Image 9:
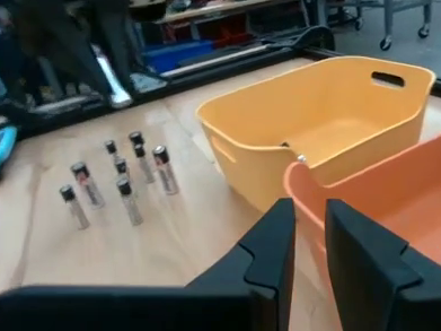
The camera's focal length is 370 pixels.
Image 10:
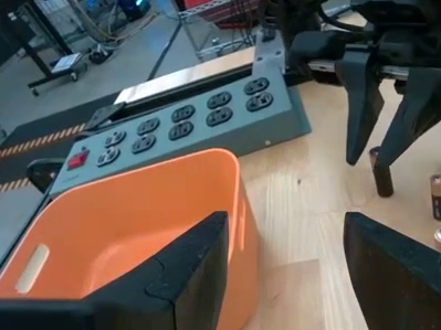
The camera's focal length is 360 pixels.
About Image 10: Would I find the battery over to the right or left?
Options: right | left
right

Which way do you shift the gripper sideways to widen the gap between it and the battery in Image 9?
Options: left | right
right

